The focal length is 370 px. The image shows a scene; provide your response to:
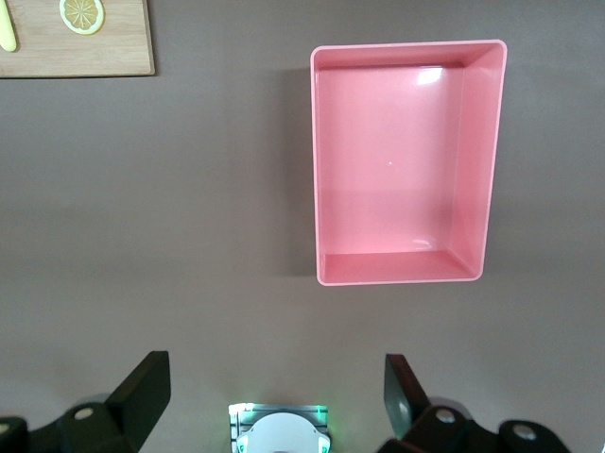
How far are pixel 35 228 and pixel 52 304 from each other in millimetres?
143

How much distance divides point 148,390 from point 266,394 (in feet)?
2.12

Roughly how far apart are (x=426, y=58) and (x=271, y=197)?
30.7cm

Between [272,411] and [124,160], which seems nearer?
[124,160]

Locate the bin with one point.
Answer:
[321, 170]

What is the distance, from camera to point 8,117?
22.18 inches

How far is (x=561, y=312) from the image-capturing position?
65.9 centimetres

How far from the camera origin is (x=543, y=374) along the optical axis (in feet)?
2.29

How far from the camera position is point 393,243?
621 millimetres

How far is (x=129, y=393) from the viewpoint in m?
0.12

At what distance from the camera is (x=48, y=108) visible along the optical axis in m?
0.56

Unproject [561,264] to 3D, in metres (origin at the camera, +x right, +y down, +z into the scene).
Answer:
(0.448, 0.064, 0.631)

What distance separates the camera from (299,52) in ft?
1.76

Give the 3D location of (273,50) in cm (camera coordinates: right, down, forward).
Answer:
(-4.6, -26.2, 53.6)

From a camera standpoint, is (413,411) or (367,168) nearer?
(413,411)

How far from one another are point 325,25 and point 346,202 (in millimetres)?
265

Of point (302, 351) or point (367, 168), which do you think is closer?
point (367, 168)

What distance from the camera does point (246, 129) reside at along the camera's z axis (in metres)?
0.57
